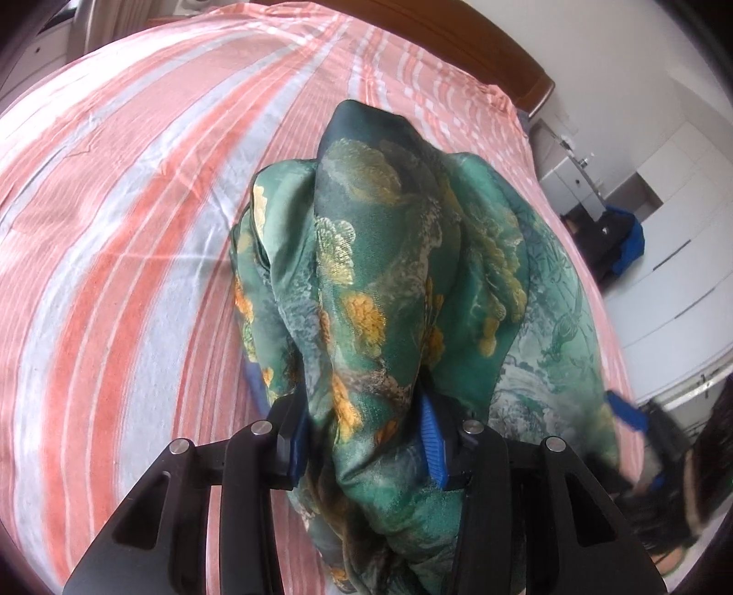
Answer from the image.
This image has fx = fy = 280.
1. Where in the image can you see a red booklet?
not in this picture
2. At which pixel can you see the green floral garment, and how far away, in cm?
(x=390, y=256), 8.0 cm
3. What's the camera depth reading for the spot at pixel (x=523, y=119)? Give it in cm. Number only.
130.8
